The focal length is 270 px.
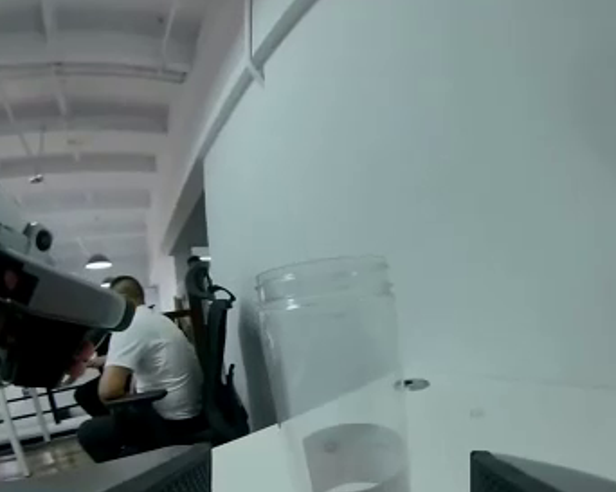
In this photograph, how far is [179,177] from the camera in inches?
102.43

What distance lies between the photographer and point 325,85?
88.5 centimetres

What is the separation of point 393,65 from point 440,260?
20.46 inches

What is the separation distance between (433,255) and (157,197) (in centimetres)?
427.8

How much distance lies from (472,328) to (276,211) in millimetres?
858

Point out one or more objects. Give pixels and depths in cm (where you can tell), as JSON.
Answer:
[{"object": "paper label", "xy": [362, 482], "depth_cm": 9.5}, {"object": "clear cup", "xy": [335, 426]}]

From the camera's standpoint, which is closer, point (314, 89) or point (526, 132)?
point (526, 132)

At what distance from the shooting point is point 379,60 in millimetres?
697

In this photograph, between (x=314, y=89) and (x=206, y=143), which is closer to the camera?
(x=314, y=89)

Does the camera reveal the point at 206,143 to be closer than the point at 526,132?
No

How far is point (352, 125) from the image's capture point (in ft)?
2.542

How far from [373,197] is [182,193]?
2.341m

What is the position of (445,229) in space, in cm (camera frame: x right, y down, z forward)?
(28.7, -4.3, 53.7)

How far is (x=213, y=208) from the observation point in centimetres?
185.1

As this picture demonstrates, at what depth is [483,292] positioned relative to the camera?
458 millimetres

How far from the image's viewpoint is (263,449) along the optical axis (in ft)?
1.034

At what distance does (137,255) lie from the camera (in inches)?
213.32

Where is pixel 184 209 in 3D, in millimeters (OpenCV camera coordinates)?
(-1334, -422, 2927)
